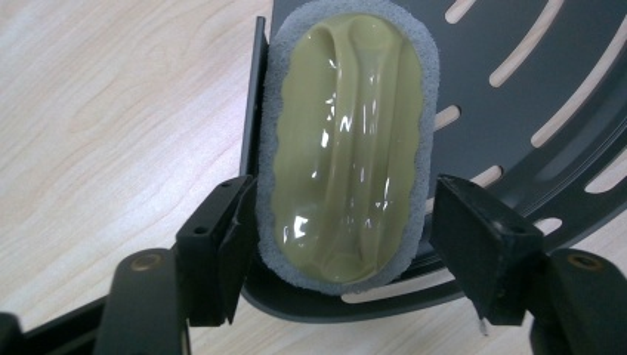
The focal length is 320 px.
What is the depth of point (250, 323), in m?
0.178
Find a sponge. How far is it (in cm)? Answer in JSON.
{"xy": [326, 277], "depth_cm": 13.8}
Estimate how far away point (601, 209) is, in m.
0.142
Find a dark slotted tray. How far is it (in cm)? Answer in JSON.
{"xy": [549, 172], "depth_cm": 17.3}
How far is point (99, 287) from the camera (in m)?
0.173
